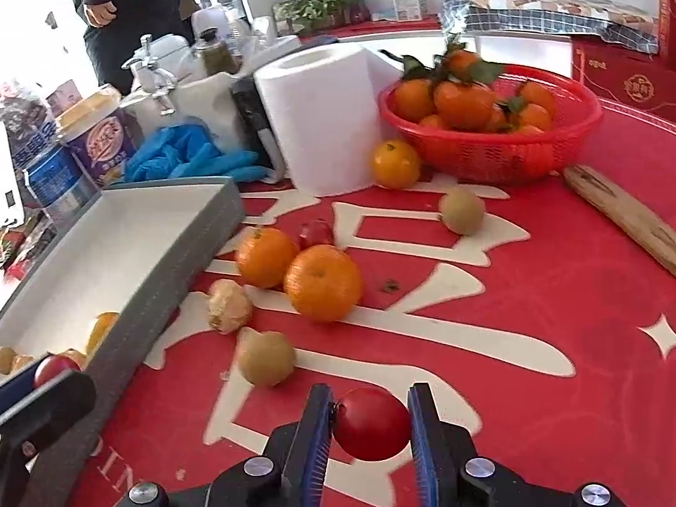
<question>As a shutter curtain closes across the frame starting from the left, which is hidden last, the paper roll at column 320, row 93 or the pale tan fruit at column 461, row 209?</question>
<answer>The pale tan fruit.</answer>
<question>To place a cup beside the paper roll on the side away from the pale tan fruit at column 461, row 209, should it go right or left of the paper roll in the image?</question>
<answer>Left.</answer>
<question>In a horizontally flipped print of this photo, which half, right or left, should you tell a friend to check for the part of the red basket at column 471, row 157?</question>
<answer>Left.</answer>
